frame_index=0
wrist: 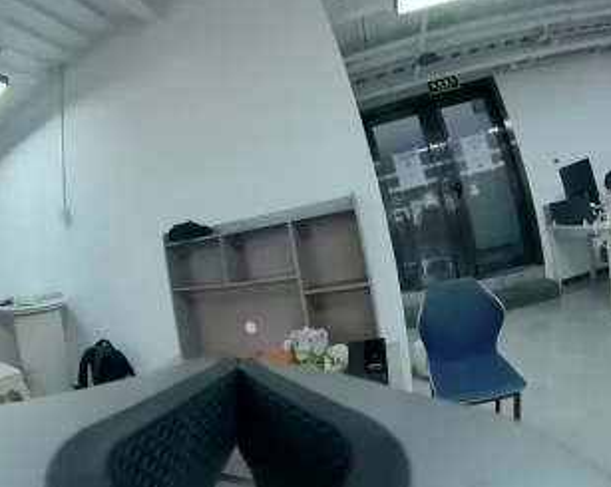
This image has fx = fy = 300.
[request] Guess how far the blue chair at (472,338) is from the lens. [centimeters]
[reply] 156 centimeters
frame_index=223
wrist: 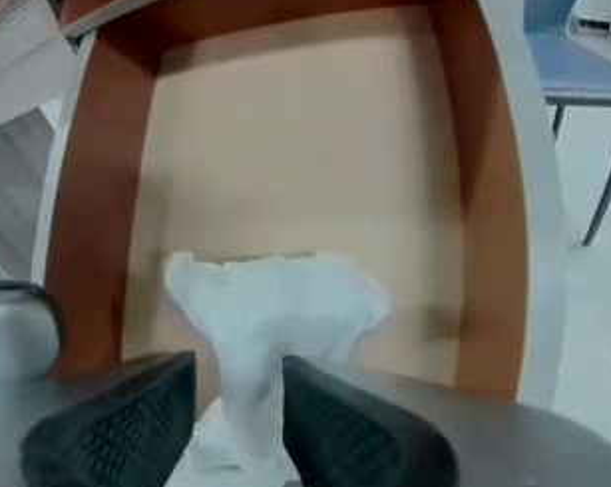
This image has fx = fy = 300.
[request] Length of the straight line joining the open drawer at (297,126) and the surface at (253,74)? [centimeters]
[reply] 4 centimeters
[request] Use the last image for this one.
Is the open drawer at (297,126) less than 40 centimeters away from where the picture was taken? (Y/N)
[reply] Y
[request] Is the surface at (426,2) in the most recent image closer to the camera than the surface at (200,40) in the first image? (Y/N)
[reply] Y
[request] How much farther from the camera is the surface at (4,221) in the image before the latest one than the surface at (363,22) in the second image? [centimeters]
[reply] 180 centimeters
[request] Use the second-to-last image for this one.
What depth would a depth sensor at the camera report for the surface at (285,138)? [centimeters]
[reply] 128 centimeters
